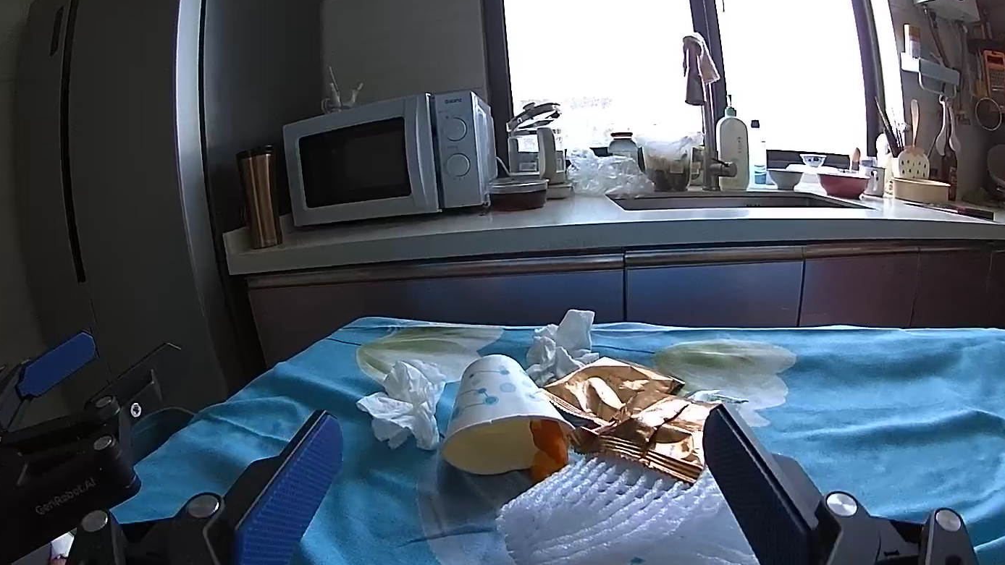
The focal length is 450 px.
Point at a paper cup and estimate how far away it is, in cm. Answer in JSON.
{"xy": [490, 438], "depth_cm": 26.7}
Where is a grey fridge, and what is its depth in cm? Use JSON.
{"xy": [177, 81], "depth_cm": 56.4}
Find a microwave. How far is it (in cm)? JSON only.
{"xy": [422, 153], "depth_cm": 82.2}
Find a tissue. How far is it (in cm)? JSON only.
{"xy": [402, 411], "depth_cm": 30.6}
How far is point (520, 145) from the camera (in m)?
1.159
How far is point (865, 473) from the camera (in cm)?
20.9
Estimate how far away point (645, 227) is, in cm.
68.3
